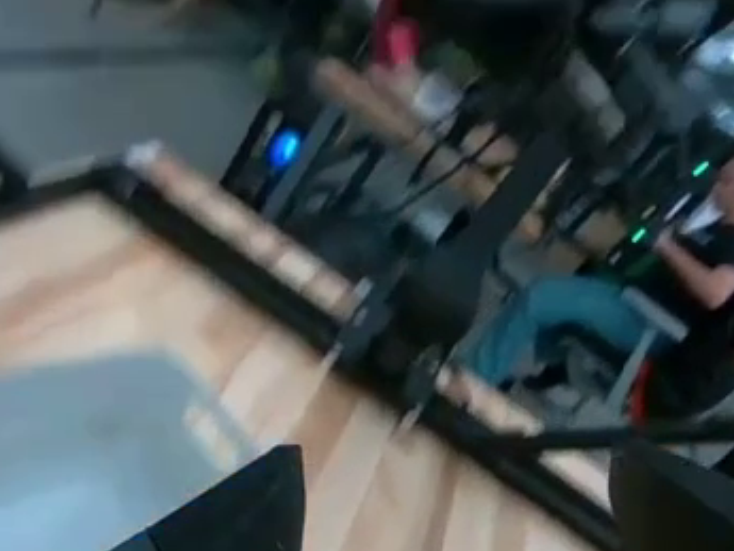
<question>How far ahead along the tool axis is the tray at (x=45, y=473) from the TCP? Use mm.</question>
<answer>292 mm</answer>
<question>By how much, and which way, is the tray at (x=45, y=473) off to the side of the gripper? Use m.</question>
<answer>0.235 m left</answer>
